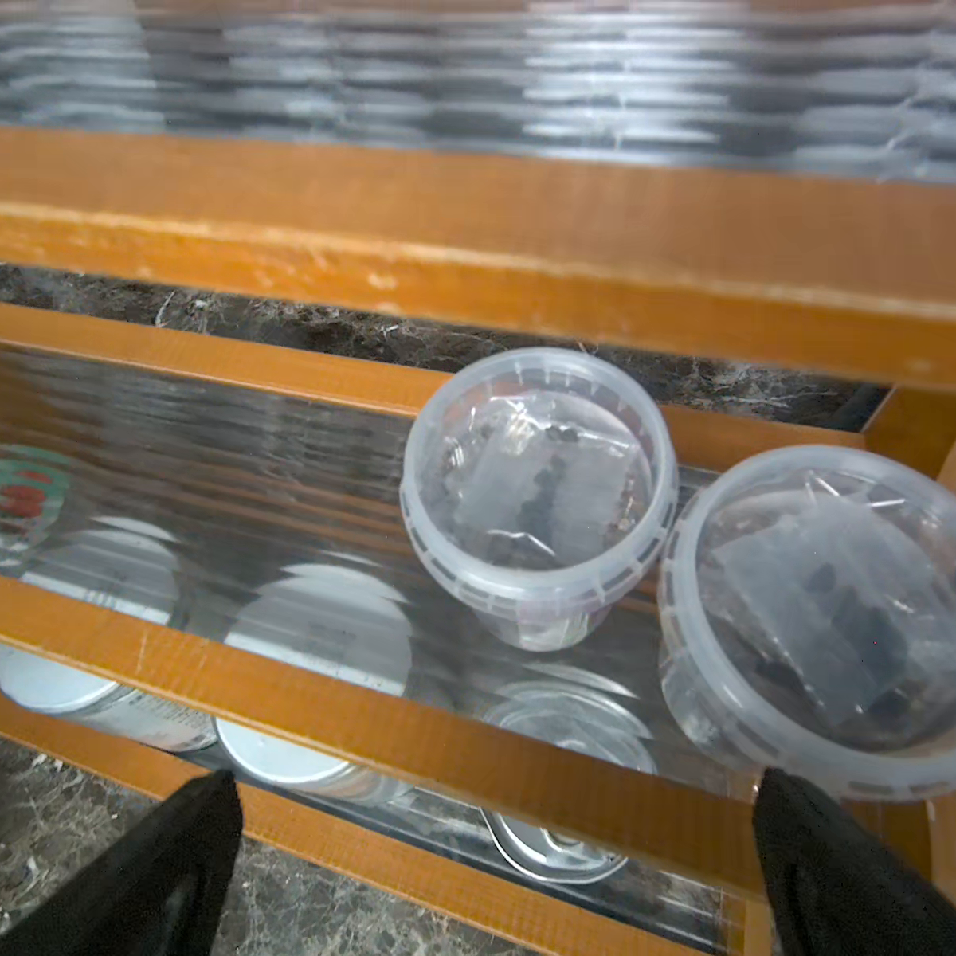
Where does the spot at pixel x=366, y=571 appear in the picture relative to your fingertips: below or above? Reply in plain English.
The spot at pixel x=366, y=571 appears above the fingertips in the picture.
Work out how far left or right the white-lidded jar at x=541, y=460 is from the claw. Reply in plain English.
Around 0.5 inches to the right.
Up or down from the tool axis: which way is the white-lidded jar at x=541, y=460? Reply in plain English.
It's up.
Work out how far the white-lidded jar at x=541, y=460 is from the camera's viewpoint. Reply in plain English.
5.5 inches from the camera.
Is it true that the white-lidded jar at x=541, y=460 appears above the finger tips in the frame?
Yes.
